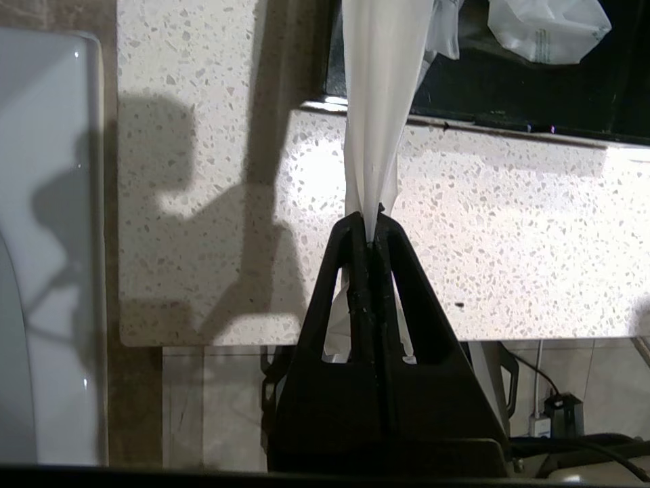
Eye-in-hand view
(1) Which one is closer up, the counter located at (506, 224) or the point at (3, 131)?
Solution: The counter located at (506, 224) is in front.
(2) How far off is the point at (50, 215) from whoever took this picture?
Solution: Roughly 45.6 cm from the viewpoint.
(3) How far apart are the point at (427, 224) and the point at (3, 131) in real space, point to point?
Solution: Around 42.4 cm.
